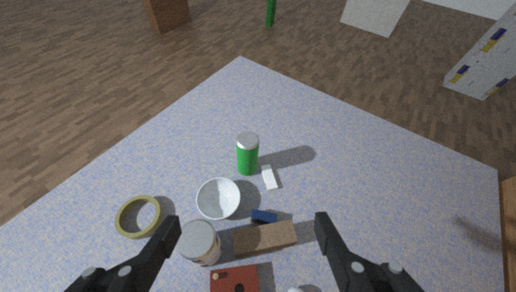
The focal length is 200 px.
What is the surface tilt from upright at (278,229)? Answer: 90 degrees.
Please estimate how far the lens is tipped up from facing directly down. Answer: 35 degrees.
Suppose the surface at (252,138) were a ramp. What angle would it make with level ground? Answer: 0 degrees.
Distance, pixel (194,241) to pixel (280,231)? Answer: 173 millimeters.
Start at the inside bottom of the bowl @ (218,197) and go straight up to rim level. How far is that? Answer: 39 millimeters.
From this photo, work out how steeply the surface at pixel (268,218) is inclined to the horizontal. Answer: 1 degree.
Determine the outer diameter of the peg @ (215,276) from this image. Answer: 10 millimeters.
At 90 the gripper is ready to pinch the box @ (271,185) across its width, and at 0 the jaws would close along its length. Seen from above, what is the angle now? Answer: 75 degrees.
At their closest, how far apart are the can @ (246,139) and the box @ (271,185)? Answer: 10 millimeters.
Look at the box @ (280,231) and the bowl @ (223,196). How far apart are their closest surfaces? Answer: 34 millimeters.
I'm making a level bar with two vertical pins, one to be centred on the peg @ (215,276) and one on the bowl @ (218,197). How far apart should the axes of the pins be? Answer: 154 millimeters.
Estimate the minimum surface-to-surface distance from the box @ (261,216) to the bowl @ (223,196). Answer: 33 millimeters.
